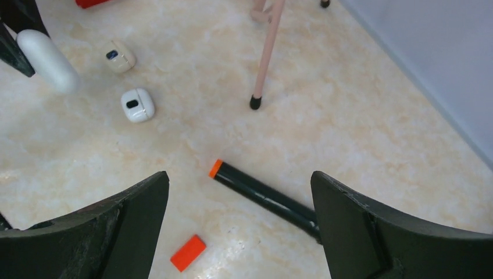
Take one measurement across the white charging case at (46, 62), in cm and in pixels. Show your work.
Real span ≈ 3.1 cm
Edges: (35, 71), (60, 52)
Span in pixels = √((60 − 35)² + (71 − 52)²) = 31 px
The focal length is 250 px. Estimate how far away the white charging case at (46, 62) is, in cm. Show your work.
Distance from the camera = focal length × real span ÷ span in pixels = 250 × 3.1 ÷ 31 = 25.0 cm
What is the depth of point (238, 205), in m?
0.413
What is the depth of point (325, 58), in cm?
50.2
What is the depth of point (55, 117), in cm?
38.9
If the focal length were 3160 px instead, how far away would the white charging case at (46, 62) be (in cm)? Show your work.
Distance from the camera = focal length × real span ÷ span in pixels = 3160 × 3.1 ÷ 31 = 316.0 cm
